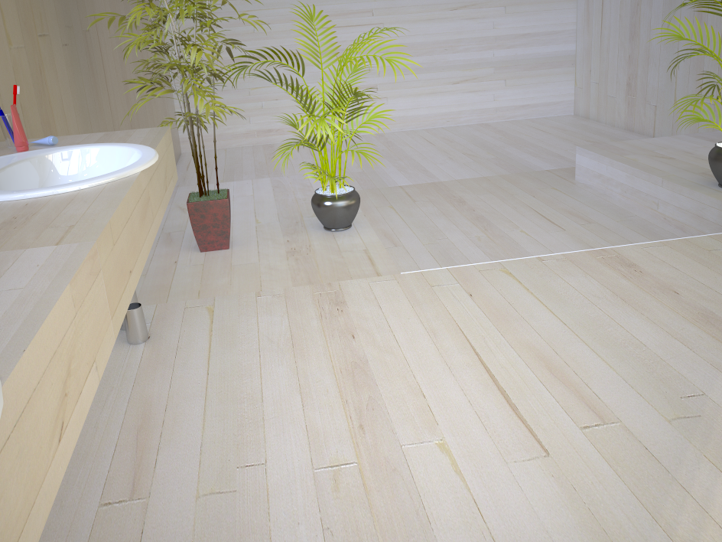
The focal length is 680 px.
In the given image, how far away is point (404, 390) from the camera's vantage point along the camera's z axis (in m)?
2.06

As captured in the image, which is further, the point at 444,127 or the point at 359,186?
the point at 444,127

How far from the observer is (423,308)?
258cm

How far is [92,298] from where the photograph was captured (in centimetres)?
101

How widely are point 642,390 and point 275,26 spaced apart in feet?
20.0

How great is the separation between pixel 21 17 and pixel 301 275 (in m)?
1.48

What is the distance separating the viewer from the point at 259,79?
7191 millimetres

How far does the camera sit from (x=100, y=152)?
1832 mm

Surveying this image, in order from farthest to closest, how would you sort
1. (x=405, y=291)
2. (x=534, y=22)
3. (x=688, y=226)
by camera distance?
(x=534, y=22), (x=688, y=226), (x=405, y=291)

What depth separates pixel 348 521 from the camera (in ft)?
5.14

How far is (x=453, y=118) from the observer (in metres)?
7.71

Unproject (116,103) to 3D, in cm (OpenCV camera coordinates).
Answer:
(-148, -101, 403)

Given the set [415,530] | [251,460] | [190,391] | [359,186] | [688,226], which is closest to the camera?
[415,530]

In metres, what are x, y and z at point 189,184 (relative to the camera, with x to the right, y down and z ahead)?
(-1.51, -0.76, 5.89)

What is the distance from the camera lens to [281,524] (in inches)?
61.9

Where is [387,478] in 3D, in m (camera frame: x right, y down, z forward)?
(0.06, 0.50, 1.69)

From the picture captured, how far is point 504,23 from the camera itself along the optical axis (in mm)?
7419

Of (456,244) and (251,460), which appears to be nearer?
(251,460)

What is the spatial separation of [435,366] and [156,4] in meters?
5.67

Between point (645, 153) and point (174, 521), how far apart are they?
4.16m

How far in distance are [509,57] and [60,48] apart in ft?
18.8

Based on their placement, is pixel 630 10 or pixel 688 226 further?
pixel 630 10

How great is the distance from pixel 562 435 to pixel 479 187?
139 inches
